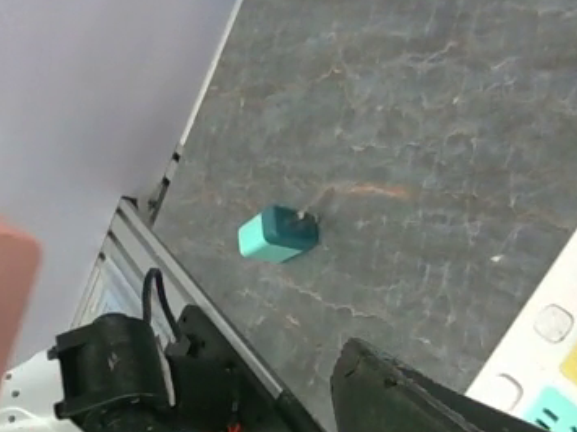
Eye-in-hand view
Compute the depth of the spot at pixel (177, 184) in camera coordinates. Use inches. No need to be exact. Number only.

28

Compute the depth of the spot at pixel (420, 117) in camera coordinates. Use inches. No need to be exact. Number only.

19

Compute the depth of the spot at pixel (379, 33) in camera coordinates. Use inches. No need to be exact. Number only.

21

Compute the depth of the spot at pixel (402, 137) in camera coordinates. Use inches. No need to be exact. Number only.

20

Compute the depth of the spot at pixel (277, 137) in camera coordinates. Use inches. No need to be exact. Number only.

24

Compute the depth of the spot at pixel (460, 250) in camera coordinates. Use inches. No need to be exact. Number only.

18

